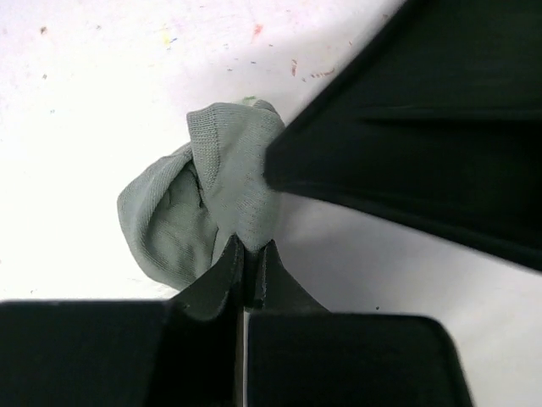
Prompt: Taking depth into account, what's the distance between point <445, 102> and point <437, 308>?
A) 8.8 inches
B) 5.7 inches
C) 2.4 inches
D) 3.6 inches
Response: B) 5.7 inches

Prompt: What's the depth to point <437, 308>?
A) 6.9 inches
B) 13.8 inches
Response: A) 6.9 inches

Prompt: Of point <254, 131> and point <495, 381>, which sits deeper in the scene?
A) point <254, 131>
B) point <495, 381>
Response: B) point <495, 381>

